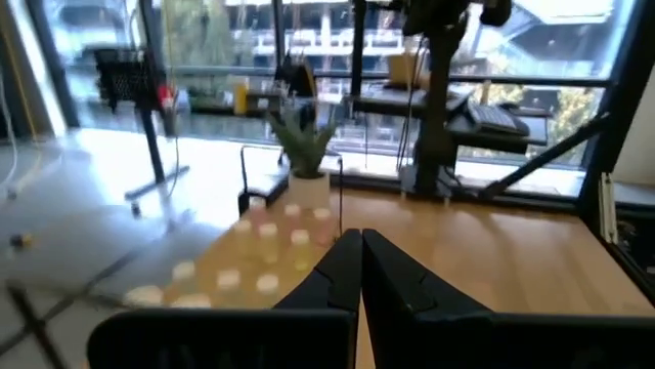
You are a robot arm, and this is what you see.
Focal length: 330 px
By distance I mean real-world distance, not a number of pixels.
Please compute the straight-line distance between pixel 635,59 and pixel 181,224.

251 centimetres.

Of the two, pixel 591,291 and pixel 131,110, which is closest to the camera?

Pixel 591,291.

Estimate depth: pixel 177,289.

42 centimetres.

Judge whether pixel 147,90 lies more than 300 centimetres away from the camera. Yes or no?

No.

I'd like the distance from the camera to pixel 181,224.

242 centimetres.

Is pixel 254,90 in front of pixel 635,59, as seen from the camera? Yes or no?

No.

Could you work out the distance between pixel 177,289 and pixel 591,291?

62 centimetres.

